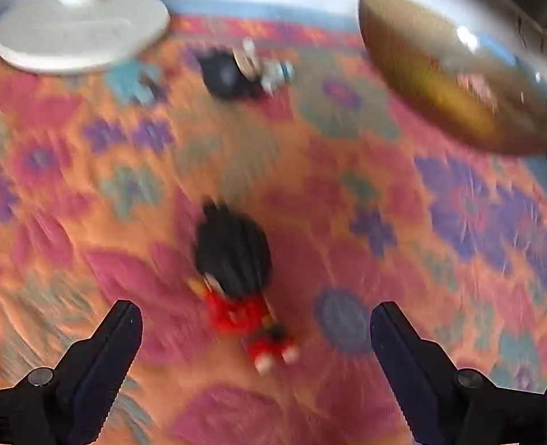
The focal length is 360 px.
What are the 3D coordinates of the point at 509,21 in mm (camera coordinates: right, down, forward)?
(558, -455, 587)

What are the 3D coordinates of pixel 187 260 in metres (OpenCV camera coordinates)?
(-0.039, 0.017, 0.156)

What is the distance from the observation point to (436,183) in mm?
256

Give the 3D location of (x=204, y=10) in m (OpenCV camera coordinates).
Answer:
(-0.068, -0.216, 0.311)

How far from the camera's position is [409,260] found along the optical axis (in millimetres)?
200

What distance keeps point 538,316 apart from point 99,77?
0.369 m

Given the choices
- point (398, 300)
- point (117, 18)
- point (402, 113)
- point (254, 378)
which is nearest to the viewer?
point (254, 378)

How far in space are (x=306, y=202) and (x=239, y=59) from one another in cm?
10.3

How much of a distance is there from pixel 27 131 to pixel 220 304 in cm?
15.2

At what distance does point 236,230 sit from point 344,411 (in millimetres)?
91

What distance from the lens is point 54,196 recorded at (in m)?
0.151

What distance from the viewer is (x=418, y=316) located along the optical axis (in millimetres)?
177

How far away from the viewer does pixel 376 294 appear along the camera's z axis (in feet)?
0.582

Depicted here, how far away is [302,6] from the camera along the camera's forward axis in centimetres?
43.5

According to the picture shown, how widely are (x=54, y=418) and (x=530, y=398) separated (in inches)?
4.22

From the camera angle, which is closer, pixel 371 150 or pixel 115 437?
pixel 115 437

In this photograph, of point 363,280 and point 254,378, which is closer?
point 254,378

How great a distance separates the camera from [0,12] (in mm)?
239

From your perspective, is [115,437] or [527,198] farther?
[527,198]

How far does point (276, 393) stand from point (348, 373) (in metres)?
0.035

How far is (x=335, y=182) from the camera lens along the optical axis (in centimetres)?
21.9

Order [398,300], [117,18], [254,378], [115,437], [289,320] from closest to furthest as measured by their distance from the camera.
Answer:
[115,437]
[254,378]
[289,320]
[398,300]
[117,18]

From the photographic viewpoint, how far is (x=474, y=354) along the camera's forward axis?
0.172 m
